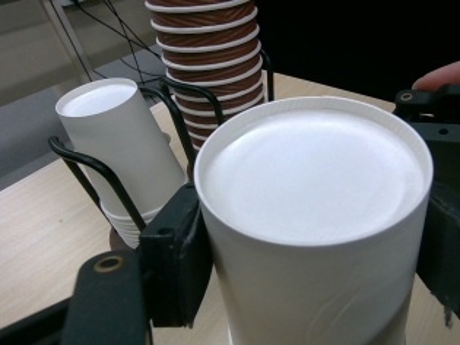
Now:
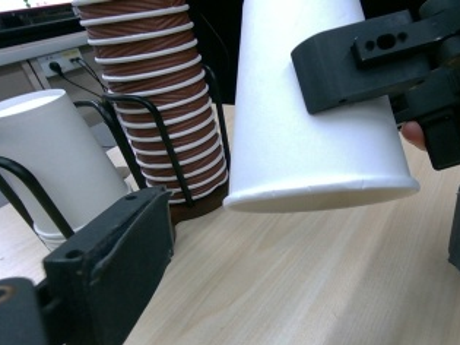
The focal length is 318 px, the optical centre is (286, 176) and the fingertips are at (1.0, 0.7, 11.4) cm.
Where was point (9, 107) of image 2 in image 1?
[87, 101]
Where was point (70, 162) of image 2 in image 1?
[141, 156]
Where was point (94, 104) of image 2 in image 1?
[157, 92]
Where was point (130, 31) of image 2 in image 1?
[199, 22]
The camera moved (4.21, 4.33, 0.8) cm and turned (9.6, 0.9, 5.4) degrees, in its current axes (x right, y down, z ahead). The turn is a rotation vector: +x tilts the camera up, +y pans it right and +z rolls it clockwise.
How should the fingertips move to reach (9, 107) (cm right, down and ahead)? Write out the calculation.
In image 1: (87, 101)
Lens distortion: small
With the camera's turn undone = (87, 101) rotated by (-9.6, -0.9, -5.4) degrees = (80, 174)
Disparity in x = 80 − 9 = 71 px
Pixels from centre = 80 − 286 = -206 px
Depth = (focal length × move right − pixels from centre × move ahead) ÷ disparity = (318 × 4.21 − (-206) × 0.8) ÷ 71 = (1338.78 − (-164.8)) ÷ 71 = 1503.58 ÷ 71 = 21.2 cm
Right of the camera ≈ -18.7 cm
Down from the camera ≈ -4.6 cm
From the fingertips = (right, down, depth) − fingertips = (-18.7, -4.6, 21.2) − (1.0, 0.7, 11.4) = (-19.7, -5.3, 9.8) cm
Would closing now pinch that exact spot? no
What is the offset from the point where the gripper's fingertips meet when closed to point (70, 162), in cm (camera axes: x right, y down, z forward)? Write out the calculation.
In image 1: (141, 156)
Lens distortion: small
With the camera's turn undone = (141, 156) rotated by (-9.6, -0.9, -5.4) degrees = (135, 224)
Disparity in x = 135 − 70 = 65 px
Pixels from centre = 135 − 286 = -151 px
Depth = (focal length × move right − pixels from centre × move ahead) ÷ disparity = (318 × 4.21 − (-151) × 0.8) ÷ 65 = (1338.78 − (-120.8)) ÷ 65 = 1459.58 ÷ 65 = 22.5 cm
Right of the camera = (x − centre x) × depth ÷ focal length = (70 − 286) × 22.5 ÷ 318 = -15.3 cm
Down from the camera = (y − centre y) × depth ÷ focal length = (162 − 176) × 22.5 ÷ 318 = -1.0 cm
From the fingertips = (right, down, depth) − fingertips = (-15.3, -1.0, 22.5) − (1.0, 0.7, 11.4) = (-16.3, -1.7, 11.1) cm
Would closing now pinch that exact spot? no
